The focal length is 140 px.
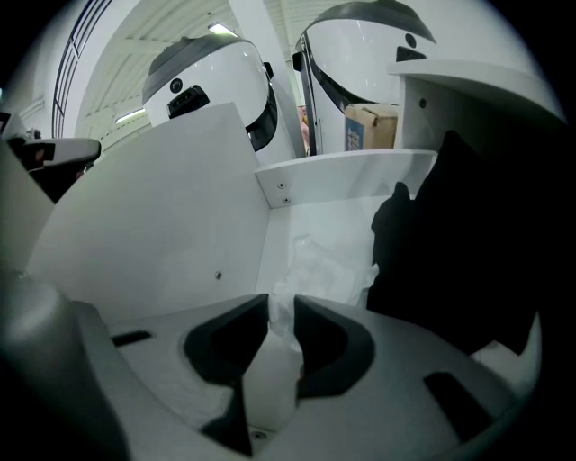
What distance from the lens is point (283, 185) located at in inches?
8.49

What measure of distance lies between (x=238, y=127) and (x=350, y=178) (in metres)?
0.180

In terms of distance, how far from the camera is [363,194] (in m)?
0.205

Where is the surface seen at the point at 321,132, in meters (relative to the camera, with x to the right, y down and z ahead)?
(0.189, -0.469, 0.561)

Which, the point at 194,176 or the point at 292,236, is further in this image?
the point at 292,236

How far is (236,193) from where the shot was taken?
151 millimetres

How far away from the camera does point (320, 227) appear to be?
0.205m

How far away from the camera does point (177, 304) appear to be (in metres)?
0.068

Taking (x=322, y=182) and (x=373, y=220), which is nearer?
(x=373, y=220)

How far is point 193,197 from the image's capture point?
9.2cm

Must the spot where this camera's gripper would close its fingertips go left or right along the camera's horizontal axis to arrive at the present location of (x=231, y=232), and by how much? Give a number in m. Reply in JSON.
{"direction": "left", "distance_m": 0.047}

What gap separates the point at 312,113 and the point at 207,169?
2.477 ft

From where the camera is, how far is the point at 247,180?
0.595ft

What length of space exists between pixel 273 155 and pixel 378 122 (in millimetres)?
417

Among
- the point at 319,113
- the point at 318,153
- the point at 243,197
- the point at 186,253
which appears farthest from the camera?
the point at 318,153

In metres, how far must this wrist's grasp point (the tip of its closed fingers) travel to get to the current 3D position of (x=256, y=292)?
0.081

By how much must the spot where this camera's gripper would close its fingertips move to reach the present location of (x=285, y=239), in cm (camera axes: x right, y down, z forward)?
(1.2, -3.9, 10.5)

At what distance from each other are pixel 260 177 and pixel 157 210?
0.166m

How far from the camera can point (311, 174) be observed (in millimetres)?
193

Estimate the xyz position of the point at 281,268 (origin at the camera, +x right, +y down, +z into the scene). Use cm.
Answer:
(-0.2, 5.5, 18.6)

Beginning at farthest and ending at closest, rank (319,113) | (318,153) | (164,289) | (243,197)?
1. (318,153)
2. (319,113)
3. (243,197)
4. (164,289)

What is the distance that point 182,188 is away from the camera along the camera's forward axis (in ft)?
0.269

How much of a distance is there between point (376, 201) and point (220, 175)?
232mm

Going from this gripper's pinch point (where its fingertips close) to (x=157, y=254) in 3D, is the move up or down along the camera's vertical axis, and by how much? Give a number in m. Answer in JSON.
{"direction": "up", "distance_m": 0.039}

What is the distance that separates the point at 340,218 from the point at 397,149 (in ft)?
0.451

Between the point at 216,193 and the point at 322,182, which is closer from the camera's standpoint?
the point at 216,193

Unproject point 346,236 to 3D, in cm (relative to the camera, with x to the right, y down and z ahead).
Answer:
(9.1, 0.9, 18.4)
